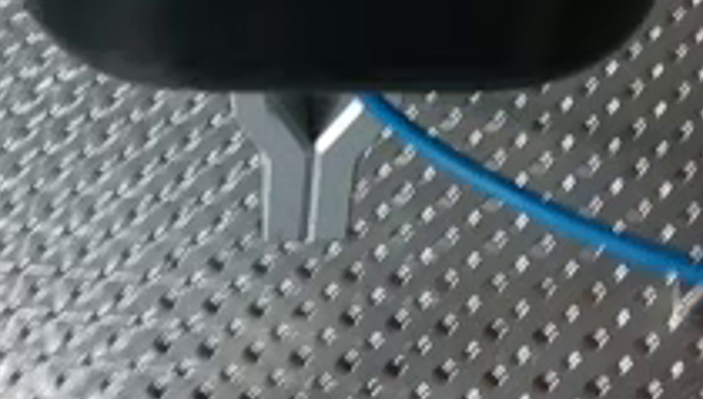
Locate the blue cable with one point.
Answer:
[580,222]

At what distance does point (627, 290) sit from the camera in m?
0.45

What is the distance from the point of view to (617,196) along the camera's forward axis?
0.46 meters

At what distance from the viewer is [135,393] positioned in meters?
0.43

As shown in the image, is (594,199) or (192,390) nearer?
(192,390)

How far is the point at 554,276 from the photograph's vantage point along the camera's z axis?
448 mm

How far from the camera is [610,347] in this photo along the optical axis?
437mm

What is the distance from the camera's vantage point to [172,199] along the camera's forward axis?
18.23 inches

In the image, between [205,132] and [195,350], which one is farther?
[205,132]

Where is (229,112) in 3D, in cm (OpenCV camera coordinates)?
(-5.8, -4.1, 48.1)

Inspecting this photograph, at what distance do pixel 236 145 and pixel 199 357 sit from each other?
0.10 m

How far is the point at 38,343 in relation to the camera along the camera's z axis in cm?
43.7

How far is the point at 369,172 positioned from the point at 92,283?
0.14m

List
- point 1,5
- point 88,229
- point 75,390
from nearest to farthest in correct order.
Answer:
point 75,390
point 88,229
point 1,5

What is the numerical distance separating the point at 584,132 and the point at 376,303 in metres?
0.12

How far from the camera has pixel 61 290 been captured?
1.465 feet

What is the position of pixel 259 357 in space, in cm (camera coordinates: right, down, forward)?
(-3.9, 6.7, 43.6)

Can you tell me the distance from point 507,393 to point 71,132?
23.0cm
